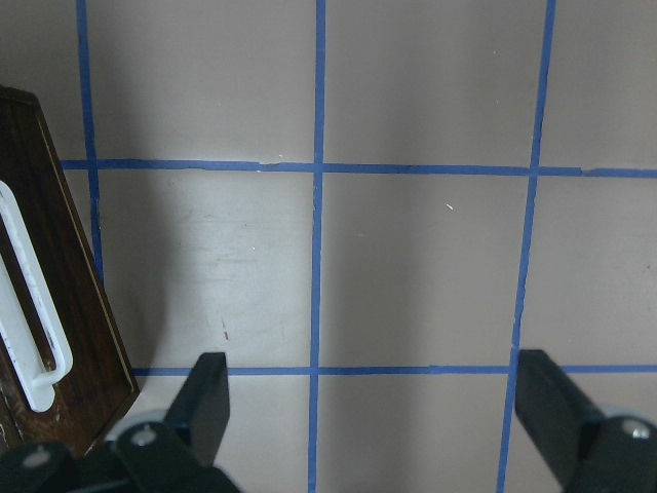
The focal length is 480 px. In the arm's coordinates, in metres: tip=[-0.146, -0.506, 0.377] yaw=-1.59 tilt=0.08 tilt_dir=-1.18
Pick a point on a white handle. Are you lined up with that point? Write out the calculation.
White handle: at (37, 382)
Spot straight below the gripper: (330, 221)
Offset right in the image ≈ -0.234 m
Offset up in the image ≈ -0.098 m
Image right, in the arm's axes = (cos(yaw), sin(yaw)) = (cos(-1.59), sin(-1.59)) = (-0.019, -1.000)
Image up, in the arm's axes = (-sin(yaw), cos(yaw)) = (1.000, -0.019)
Move = offset right * image right + offset up * image up = -0.234 * (-0.019, -1.000) + (-0.098) * (1.000, -0.019) = (-0.094, 0.236) m
Goal = tip + move = (-0.146, -0.506) + (-0.094, 0.236) = (-0.240, -0.270) m
Distance to move = sqrt((-0.094)^2 + 0.236^2) = 0.254 m
Lined up (within 0.02 m)? 0.254 >= 0.02, so no
